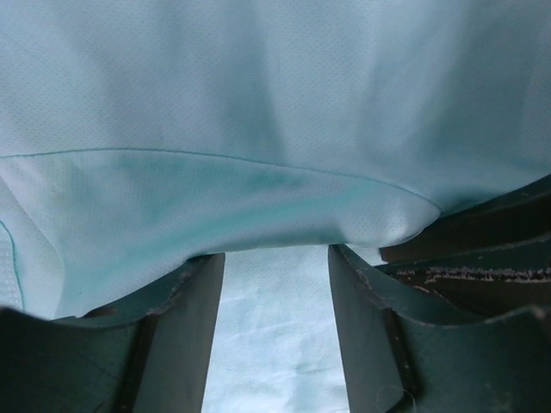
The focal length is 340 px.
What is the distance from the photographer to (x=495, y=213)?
0.132m

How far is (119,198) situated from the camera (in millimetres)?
148

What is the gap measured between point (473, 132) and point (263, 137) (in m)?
0.090

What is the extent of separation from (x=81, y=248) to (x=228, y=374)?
0.111 meters

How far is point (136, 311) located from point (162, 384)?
0.017 metres

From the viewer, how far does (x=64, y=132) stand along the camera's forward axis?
0.445 feet

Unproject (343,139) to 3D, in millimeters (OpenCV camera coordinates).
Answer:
(28, -28, 140)

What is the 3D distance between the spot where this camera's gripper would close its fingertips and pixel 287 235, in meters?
0.009

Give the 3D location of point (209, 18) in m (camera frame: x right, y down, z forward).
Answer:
(-0.024, -0.068, 0.120)

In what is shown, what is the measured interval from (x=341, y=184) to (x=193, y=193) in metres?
0.065

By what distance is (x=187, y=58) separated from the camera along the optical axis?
12.6 cm

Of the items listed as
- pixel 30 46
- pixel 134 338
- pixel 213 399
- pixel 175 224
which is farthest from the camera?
pixel 213 399

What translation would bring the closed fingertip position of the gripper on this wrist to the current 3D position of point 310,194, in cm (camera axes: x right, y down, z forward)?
(1.7, -2.3, -0.3)

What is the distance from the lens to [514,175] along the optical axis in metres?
0.148

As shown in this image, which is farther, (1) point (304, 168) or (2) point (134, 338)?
(1) point (304, 168)

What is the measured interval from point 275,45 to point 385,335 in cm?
10.5

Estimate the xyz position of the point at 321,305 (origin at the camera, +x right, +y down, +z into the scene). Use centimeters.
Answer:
(2.5, 5.4, 18.0)

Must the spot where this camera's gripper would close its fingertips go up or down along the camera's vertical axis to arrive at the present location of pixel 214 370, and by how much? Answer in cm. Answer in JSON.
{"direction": "down", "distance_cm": 8.0}

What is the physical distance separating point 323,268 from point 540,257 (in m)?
0.093

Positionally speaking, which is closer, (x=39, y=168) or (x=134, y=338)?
(x=134, y=338)

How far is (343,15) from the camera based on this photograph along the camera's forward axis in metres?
0.121

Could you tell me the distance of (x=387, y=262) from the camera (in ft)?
0.514

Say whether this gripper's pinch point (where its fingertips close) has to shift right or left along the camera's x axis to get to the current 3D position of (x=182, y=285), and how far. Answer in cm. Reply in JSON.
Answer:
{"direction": "left", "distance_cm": 2.5}

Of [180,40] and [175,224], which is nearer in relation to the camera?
[180,40]

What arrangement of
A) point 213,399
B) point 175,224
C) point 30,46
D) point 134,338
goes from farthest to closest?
point 213,399, point 175,224, point 30,46, point 134,338

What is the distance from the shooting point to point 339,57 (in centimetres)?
12.7

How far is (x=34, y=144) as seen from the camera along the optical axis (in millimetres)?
137
